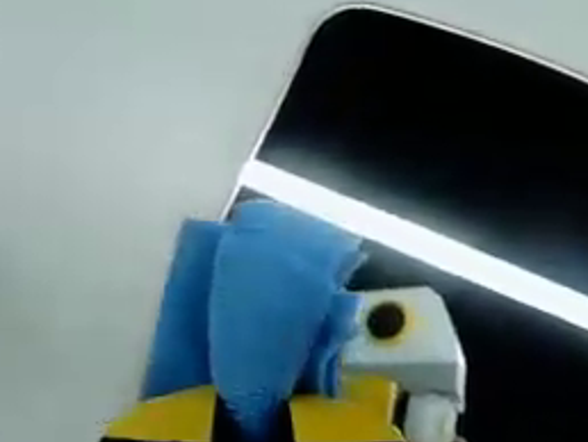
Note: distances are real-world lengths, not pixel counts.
Pixel column 260, row 436 and pixel column 55, row 131 are 15 cm apart.
From the lens, pixel column 108, row 372 is about 15 cm away.
In this photo, of pixel column 315, row 124 and pixel column 260, row 436, the more distant one is pixel column 315, row 124.
In camera coordinates, pixel column 55, row 131 has a depth of 18 cm.
The estimated depth of pixel column 58, row 165 from the camera is 17 cm.
From where the picture was taken, pixel column 504, row 23 is about 15 cm away.
